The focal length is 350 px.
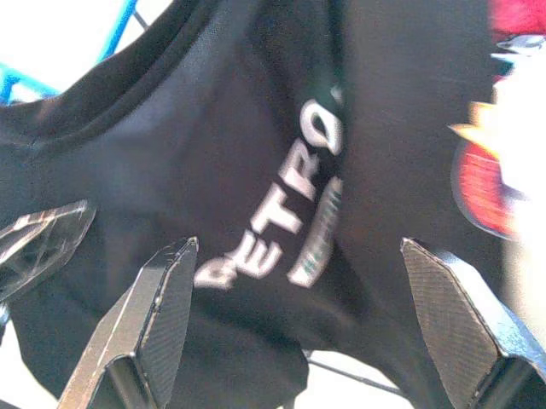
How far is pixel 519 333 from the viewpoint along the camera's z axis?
0.070m

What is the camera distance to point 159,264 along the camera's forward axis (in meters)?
0.092

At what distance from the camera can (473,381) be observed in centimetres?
7.6

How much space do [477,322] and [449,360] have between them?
0.062ft

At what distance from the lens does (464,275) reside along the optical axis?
0.083 meters

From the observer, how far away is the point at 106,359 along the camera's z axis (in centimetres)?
6.8

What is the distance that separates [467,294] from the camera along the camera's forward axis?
3.12 inches

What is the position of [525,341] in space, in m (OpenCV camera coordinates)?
(0.050, 0.028, 0.068)

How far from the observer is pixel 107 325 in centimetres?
7.5

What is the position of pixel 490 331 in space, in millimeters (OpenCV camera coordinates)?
(44, 27, 71)

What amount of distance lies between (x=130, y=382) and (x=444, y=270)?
0.076 m

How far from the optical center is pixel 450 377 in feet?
0.280

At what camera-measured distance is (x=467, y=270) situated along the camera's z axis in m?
0.084

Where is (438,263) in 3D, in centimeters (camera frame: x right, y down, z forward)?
(4.3, 1.6, 9.1)
